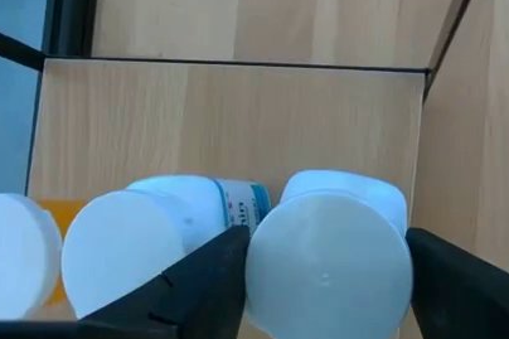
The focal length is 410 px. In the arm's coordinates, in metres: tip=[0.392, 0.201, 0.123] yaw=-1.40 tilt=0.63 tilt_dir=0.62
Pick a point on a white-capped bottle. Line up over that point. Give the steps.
White-capped bottle: at (329, 265)
Spot straight below the gripper: (329, 246)
Offset right in the picture ≈ 0.003 m
Offset up in the picture ≈ -0.005 m
Picture right, in the arm's axes = (cos(yaw), sin(yaw)) = (cos(-1.40), sin(-1.40)) = (0.170, -0.985)
Picture up, in the arm's axes = (-sin(yaw), cos(yaw)) = (0.985, 0.170)
Move = offset right * picture right + offset up * picture up = 0.003 * (0.170, -0.985) + (-0.005) * (0.985, 0.170) = (-0.004, -0.004) m
Goal = tip + move = (0.392, 0.201) + (-0.004, -0.004) = (0.388, 0.197) m
Length of the move = sqrt((-0.004)^2 + (-0.004)^2) = 0.006 m
Lined up to begin with (within 0.02 m)? 0.006 < 0.02, so yes
